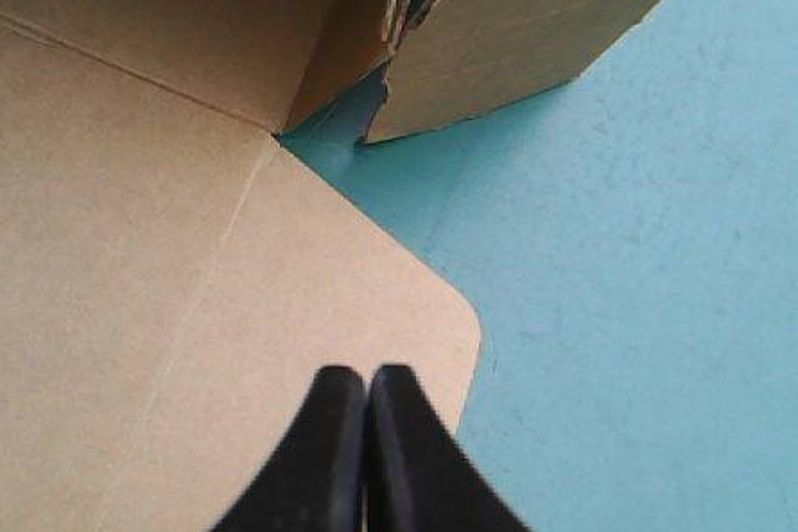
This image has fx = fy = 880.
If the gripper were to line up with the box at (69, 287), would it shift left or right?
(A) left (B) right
A

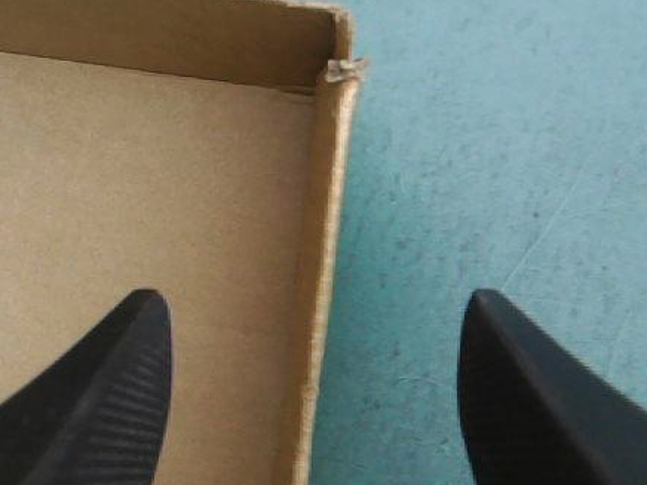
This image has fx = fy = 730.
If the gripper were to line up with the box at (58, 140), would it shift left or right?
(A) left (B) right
A

